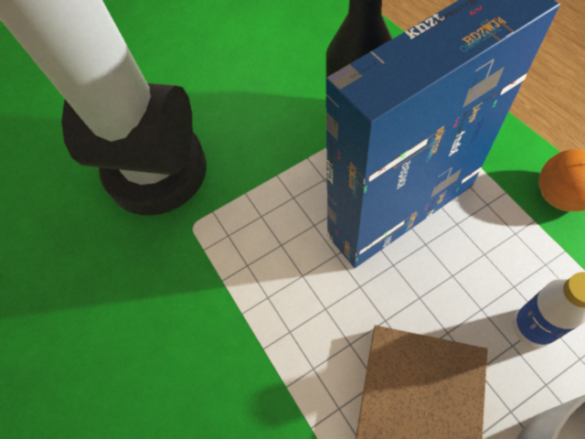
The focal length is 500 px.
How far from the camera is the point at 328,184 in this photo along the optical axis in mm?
521

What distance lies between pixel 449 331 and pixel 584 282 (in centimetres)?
16.2

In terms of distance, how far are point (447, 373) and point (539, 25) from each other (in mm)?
346

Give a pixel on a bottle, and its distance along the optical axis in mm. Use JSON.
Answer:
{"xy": [552, 312], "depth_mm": 479}

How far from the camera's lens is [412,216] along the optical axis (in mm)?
596

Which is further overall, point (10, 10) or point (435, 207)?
point (435, 207)

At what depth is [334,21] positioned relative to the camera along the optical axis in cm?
81.8

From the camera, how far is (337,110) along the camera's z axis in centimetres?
40.1

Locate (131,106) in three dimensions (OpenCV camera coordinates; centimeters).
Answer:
(-17.1, -12.0, 53.0)

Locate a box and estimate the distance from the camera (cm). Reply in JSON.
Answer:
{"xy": [422, 117], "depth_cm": 40.9}

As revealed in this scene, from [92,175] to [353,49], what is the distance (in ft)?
1.373

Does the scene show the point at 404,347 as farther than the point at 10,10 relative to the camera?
Yes

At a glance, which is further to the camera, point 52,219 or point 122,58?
point 52,219

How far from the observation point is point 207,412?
54.8 centimetres

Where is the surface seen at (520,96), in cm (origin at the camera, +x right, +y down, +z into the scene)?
(85.9, -46.3, 187.9)

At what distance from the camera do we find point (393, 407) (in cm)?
51.6

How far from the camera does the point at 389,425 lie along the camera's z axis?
1.667ft

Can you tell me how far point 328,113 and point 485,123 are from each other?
19.0 cm

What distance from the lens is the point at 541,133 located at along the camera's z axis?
179.4 cm
